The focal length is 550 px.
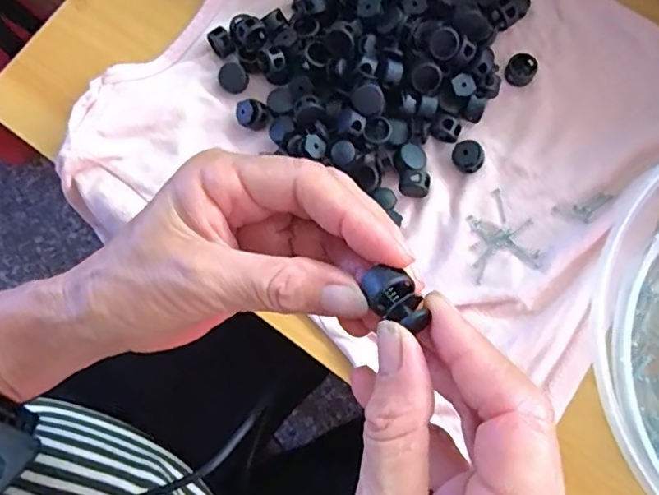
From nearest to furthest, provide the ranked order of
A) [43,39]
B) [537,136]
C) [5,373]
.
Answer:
1. [5,373]
2. [537,136]
3. [43,39]

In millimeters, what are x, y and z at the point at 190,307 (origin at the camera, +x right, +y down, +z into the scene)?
(-51, 22, 200)

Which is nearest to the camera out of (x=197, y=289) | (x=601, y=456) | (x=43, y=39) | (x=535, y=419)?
(x=535, y=419)

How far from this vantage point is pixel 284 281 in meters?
0.190

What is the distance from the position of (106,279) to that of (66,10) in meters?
0.242

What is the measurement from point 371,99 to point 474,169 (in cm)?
7.1

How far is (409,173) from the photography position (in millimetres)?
304

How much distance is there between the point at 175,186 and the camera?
207mm

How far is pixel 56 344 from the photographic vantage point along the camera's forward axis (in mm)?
229

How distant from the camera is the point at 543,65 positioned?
0.328 meters

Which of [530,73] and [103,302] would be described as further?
[530,73]

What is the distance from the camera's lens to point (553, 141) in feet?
1.043

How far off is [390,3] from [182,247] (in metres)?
0.194

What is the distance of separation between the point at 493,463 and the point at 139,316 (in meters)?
0.132

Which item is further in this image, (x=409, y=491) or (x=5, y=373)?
(x=5, y=373)

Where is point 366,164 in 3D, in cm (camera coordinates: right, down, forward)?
(2.1, -4.8, 31.9)

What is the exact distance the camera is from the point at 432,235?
30.6 cm

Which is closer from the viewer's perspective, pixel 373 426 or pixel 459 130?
pixel 373 426

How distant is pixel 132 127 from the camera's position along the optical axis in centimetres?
32.6

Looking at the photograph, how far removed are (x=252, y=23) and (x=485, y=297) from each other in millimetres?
203

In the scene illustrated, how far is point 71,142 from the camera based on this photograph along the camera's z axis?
0.320 metres

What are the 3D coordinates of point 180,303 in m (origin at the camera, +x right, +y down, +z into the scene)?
(-0.054, 0.020, 0.199)

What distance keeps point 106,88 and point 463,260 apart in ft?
0.764
